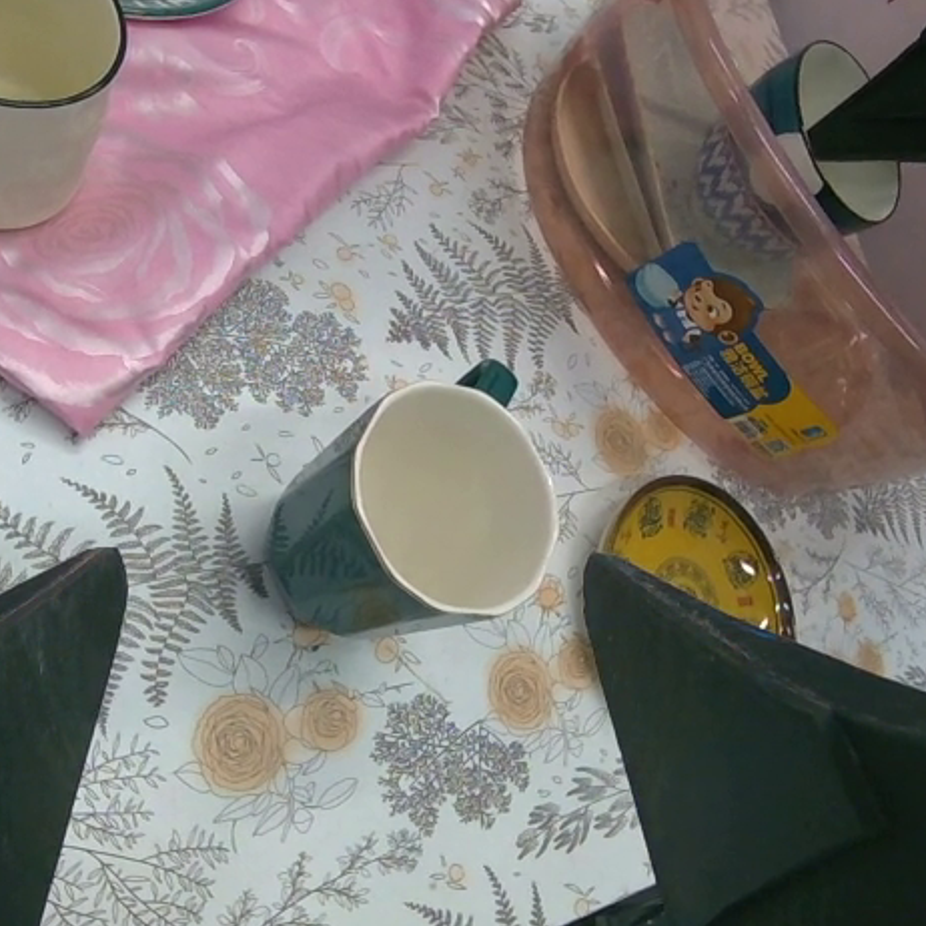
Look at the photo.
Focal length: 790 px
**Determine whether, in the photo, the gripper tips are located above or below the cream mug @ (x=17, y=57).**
below

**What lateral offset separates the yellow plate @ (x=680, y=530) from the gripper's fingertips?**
189 millimeters right

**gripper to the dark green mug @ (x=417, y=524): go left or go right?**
right

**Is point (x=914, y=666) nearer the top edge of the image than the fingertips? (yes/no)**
no

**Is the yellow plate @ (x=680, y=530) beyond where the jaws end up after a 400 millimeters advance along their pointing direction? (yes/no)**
no

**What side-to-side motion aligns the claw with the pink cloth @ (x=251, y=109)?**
57 millimeters left

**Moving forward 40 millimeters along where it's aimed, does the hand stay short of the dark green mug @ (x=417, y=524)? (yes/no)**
yes

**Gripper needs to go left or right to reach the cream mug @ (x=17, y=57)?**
left

